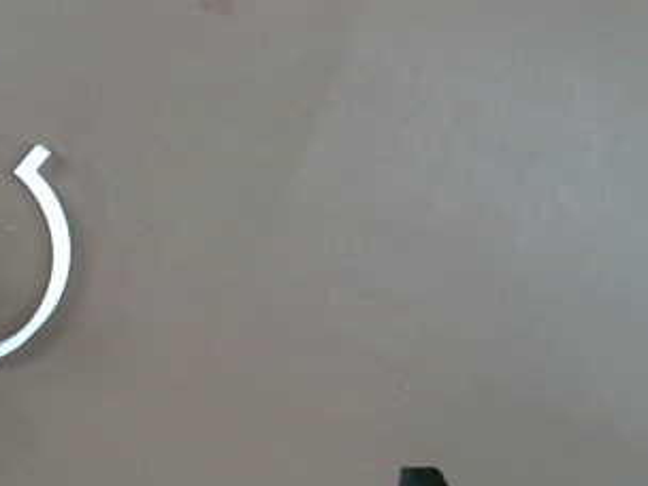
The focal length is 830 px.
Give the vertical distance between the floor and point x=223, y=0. 0.000 metres
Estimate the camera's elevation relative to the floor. 0.586 metres
